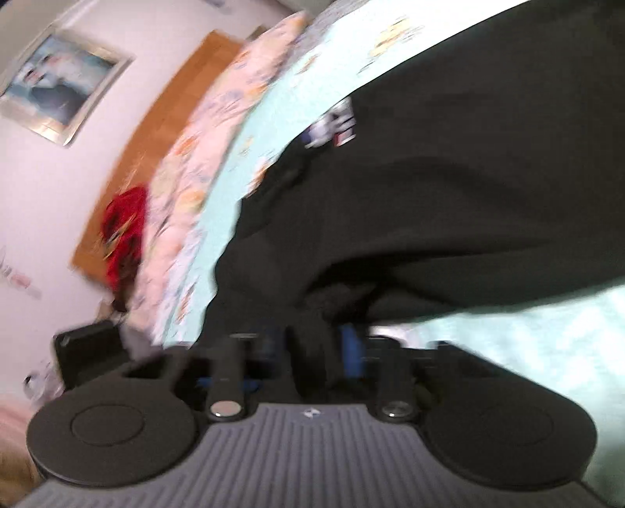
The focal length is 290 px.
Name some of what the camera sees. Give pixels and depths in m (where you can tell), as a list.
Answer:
- pink floral pillow (219, 129): 1.139 m
- bed (527, 332): 0.098 m
- pale mint quilted bedspread (297, 82)
- wooden headboard (156, 129): 1.477 m

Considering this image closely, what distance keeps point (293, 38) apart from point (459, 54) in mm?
1574

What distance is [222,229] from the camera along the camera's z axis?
628 millimetres

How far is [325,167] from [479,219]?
17.9 cm

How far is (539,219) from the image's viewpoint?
10.4 centimetres

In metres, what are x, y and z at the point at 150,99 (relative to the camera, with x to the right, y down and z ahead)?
(-1.136, -1.092, 1.580)

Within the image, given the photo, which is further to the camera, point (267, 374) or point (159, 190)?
point (159, 190)

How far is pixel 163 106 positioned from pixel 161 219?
96.6cm

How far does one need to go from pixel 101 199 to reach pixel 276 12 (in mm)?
2370

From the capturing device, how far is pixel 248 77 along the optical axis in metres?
1.228

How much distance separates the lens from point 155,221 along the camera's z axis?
1079 mm

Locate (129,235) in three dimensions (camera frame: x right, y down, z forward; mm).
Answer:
(-805, -89, 1092)

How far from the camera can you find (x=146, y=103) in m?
1.571

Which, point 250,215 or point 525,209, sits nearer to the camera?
point 525,209

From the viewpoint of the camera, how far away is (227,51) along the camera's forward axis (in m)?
1.685

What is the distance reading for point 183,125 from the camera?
156.2 centimetres

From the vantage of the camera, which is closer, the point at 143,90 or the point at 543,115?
the point at 543,115

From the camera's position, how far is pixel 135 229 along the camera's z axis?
111.2cm
